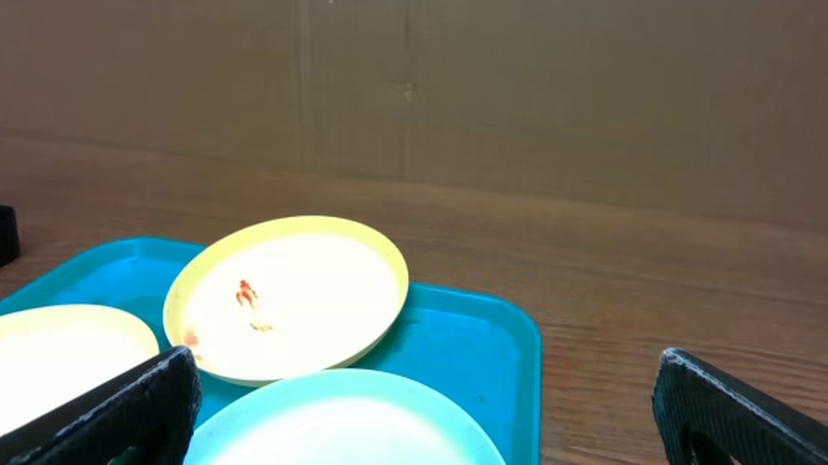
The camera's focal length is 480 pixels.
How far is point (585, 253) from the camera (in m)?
0.498
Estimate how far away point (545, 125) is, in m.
0.591
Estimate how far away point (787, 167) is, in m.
0.548
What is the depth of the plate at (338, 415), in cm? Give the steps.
Physical size ≈ 14.5 cm
Opposite edges: (213, 417), (470, 417)
Apparent size = 470 - 213 = 257 px
Depth = focal length × physical size / apparent size = 480 × 14.5 / 257 = 27.1 cm
